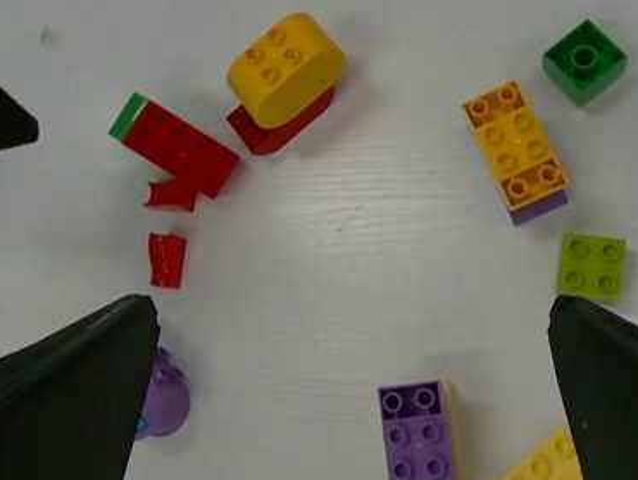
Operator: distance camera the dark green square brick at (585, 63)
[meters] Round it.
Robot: 0.36 m
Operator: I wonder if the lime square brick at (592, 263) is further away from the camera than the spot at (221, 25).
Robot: no
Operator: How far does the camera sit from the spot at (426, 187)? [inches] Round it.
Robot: 15 in
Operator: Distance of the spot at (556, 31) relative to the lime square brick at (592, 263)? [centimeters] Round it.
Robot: 14 cm
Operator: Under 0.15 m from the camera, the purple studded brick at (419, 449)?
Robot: no
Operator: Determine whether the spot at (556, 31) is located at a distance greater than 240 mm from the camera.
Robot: yes
